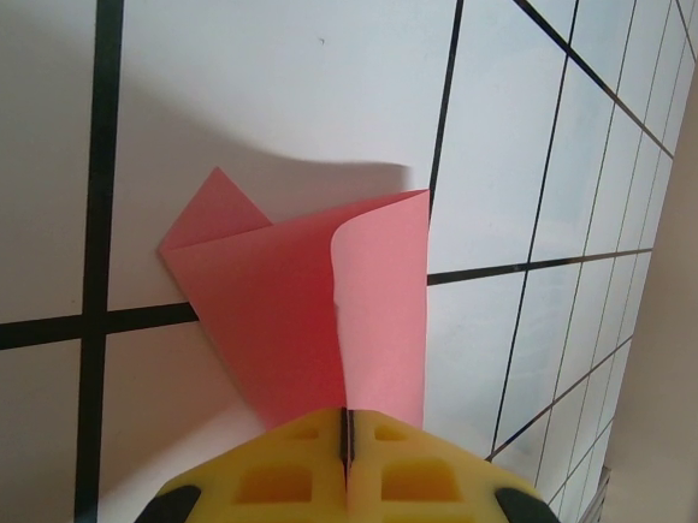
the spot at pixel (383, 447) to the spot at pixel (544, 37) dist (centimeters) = 18
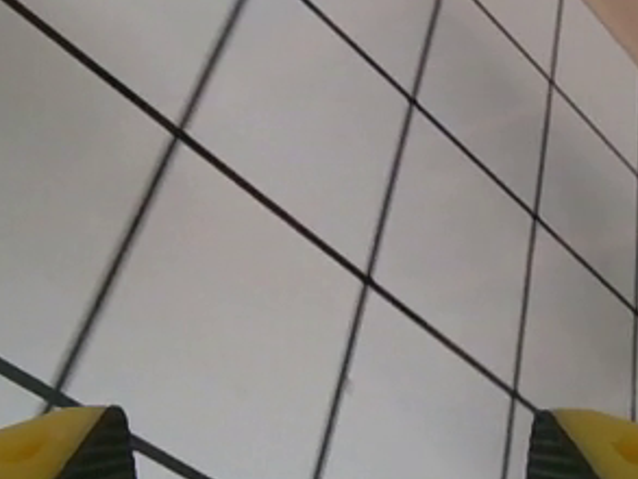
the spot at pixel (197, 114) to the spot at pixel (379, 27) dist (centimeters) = 13
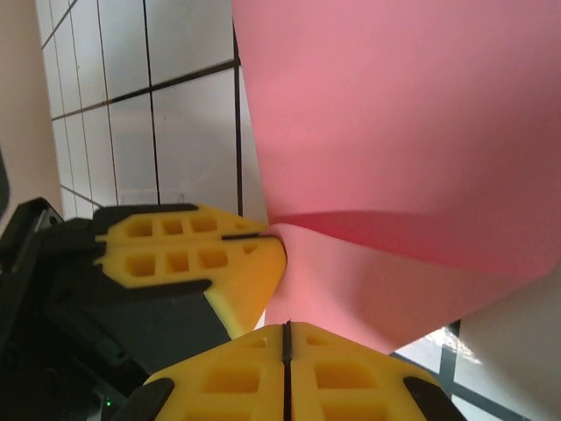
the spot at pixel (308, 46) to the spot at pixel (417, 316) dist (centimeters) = 9
